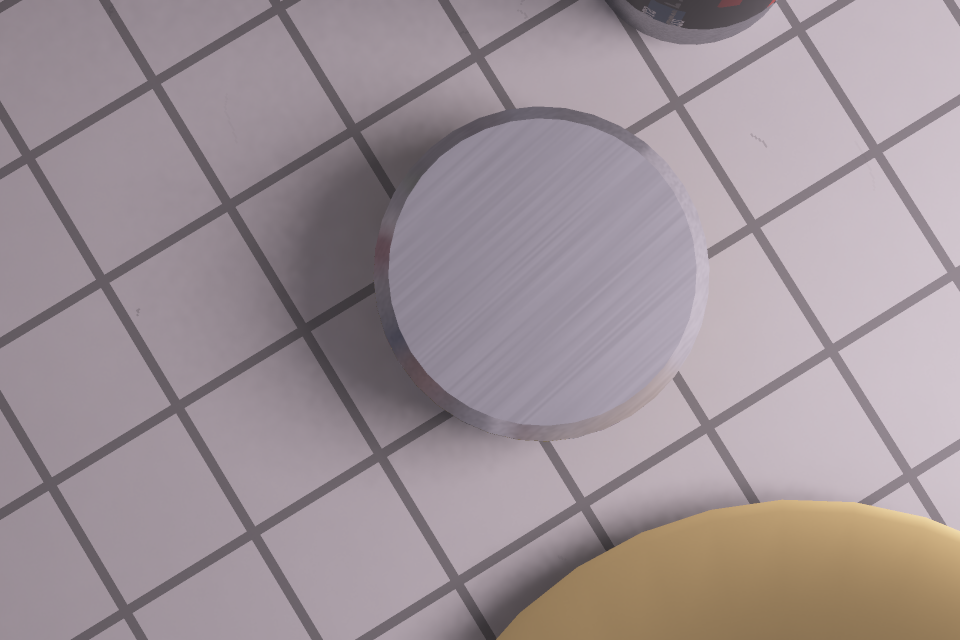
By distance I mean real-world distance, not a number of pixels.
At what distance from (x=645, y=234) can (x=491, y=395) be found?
0.06m

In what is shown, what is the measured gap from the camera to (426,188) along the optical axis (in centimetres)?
30.5

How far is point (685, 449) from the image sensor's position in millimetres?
337

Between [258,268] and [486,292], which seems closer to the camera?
[486,292]

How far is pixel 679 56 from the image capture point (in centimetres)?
34.3

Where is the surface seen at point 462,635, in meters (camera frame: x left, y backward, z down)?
(0.005, -0.334, 0.086)

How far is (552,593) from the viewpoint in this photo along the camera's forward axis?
0.32m

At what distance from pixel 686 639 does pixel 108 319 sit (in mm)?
180

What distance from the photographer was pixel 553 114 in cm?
30.8

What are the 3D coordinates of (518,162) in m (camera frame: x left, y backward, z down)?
(-0.010, -0.306, -0.039)

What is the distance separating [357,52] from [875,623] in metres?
0.21

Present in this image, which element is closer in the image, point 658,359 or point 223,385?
point 658,359

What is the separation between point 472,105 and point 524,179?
4.6cm

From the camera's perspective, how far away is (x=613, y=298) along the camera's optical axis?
0.999 ft

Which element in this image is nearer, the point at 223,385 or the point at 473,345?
the point at 473,345

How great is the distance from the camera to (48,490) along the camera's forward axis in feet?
1.10

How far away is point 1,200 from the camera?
0.34 m
